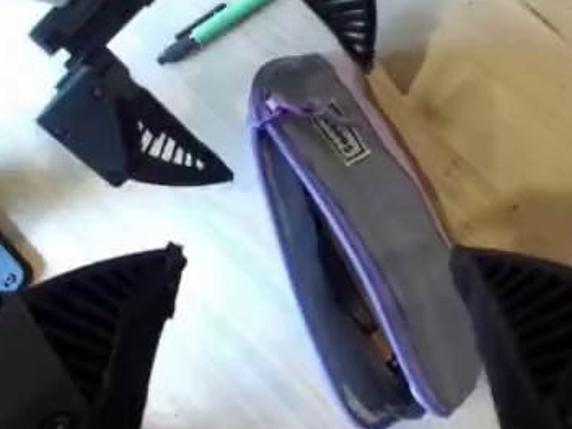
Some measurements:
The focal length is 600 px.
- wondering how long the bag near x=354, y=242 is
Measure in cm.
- 22.0 centimeters
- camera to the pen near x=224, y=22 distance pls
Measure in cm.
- 41.1 centimeters
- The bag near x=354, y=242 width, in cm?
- 8.8 centimeters
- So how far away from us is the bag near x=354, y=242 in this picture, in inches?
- 11.8 inches
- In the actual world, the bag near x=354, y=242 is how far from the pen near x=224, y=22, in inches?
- 7.9 inches
